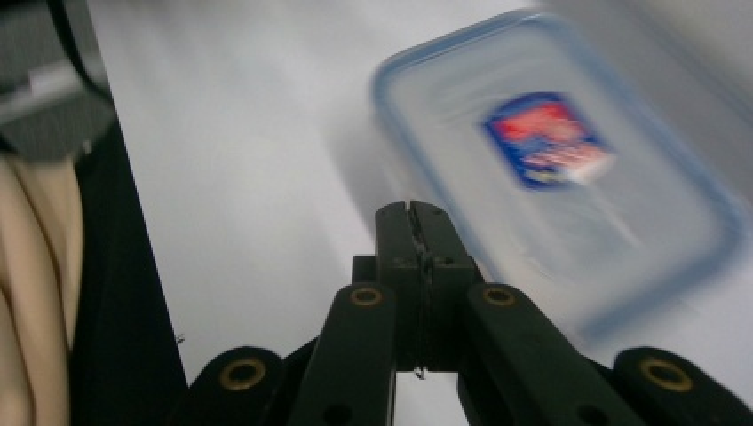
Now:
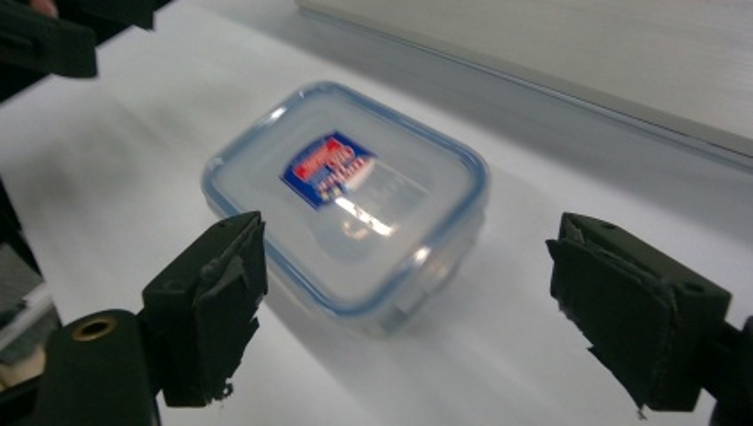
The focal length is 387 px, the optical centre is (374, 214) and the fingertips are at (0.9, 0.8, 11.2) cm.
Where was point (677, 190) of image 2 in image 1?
out of view
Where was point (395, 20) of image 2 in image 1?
out of view
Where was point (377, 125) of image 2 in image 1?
[618, 110]
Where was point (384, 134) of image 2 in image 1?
[624, 124]
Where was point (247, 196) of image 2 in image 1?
[429, 129]
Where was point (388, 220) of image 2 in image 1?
[609, 241]
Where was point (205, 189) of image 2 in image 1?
[372, 96]
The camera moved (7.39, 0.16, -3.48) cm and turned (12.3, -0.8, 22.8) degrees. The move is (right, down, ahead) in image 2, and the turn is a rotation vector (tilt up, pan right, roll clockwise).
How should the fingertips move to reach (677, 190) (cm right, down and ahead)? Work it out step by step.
Match in image 1: out of view, so can't triangulate
Depth by eye ≈ 18.5 cm
Right of the camera ≈ 14.7 cm
Down from the camera ≈ -1.1 cm
From the fingertips = (right, down, depth) - fingertips = (14.7, -1.1, 18.5) - (0.9, 0.8, 11.2) = (13.8, -1.9, 7.3) cm
If I closed now, would that point be between the fingertips? no
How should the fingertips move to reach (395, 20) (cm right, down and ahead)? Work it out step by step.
Match in image 1: out of view, so can't triangulate
Depth by eye ≈ 29.6 cm
Right of the camera = (x - centre x) · depth / focal length = (395 - 374) · 29.6 / 387 = 1.6 cm
Down from the camera = (y - centre y) · depth / focal length = (20 - 214) · 29.6 / 387 = -14.8 cm
From the fingertips = (right, down, depth) - fingertips = (1.6, -14.8, 29.6) - (0.9, 0.8, 11.2) = (0.7, -15.6, 18.4) cm
If I closed now, would that point be between the fingertips? no
